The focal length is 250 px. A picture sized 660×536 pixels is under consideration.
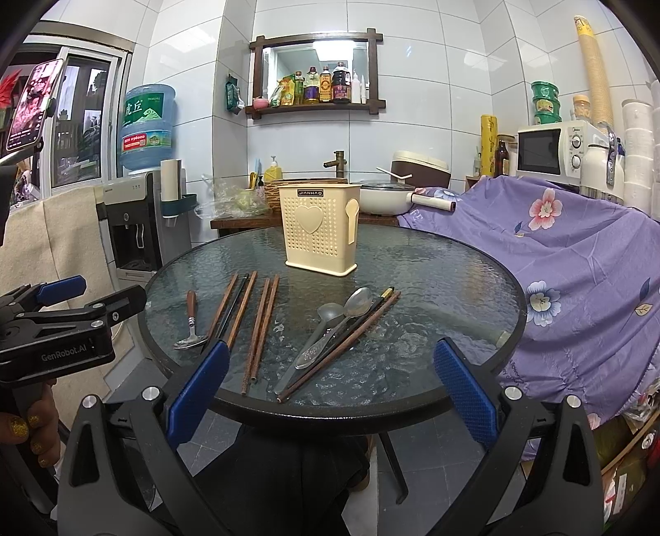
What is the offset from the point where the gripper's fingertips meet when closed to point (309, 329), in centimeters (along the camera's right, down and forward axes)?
(-2.6, 4.0, 17.3)

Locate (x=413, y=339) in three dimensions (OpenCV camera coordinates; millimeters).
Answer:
(98, 86, 280)

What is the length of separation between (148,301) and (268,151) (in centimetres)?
122.5

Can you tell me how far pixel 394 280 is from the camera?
0.434 meters

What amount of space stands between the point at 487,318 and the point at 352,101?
125.5 cm

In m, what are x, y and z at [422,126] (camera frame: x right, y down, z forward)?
(0.524, -0.793, 1.213)

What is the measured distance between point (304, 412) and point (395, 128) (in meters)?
1.432

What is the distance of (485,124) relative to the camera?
1.008 m

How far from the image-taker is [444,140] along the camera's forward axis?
48.24 inches

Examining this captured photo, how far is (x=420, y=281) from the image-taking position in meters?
0.429

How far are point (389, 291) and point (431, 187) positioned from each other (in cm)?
93.2

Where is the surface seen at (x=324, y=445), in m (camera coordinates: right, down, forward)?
(-0.007, 0.209, 0.244)

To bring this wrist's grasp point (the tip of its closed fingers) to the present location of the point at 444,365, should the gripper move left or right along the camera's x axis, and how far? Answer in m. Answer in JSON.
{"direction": "right", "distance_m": 0.049}

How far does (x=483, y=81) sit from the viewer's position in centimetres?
103.7

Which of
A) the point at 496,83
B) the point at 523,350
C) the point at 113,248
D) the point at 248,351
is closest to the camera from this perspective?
the point at 248,351

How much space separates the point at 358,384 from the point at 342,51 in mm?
1618

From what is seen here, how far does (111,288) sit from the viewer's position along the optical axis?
0.893 metres

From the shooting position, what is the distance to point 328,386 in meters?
0.215

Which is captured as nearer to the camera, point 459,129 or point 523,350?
point 523,350

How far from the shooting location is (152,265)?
897 mm

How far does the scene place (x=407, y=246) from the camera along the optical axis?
2.043 ft

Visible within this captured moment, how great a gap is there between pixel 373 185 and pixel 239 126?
0.841 m

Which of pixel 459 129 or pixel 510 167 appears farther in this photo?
pixel 459 129

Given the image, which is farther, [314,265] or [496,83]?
[496,83]

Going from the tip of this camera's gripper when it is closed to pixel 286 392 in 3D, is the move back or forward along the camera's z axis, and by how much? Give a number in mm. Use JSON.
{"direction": "forward", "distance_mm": 74}

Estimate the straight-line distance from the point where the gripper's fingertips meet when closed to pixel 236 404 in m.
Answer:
0.126

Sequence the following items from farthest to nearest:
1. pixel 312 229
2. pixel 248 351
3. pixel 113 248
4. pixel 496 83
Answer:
pixel 496 83, pixel 113 248, pixel 312 229, pixel 248 351
